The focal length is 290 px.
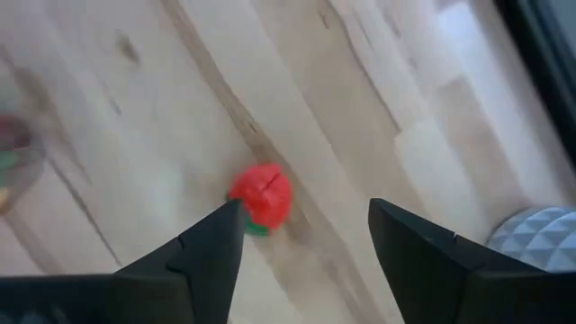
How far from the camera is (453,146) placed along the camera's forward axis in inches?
9.55

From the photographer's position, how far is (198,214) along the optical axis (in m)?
0.213

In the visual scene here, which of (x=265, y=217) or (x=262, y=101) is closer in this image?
(x=265, y=217)

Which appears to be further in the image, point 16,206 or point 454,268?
point 16,206

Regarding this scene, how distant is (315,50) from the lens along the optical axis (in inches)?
8.81

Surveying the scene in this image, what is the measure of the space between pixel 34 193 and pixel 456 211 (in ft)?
1.044

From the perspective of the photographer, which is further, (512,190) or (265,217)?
(512,190)

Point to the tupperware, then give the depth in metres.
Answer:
(13,154), 0.194 metres

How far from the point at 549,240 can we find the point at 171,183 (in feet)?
0.893

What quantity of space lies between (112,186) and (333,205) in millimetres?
161

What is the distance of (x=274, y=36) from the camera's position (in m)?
0.219

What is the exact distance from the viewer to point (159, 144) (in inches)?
8.20

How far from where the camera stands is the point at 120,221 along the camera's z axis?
0.205m

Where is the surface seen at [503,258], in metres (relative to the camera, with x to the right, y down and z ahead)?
(0.048, 0.022, 0.064)

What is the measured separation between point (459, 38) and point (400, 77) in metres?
0.064

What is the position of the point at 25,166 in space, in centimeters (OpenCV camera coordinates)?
(-17.6, 0.4, 19.5)

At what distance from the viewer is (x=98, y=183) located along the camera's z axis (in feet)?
0.665

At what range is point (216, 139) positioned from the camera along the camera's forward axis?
0.214 meters
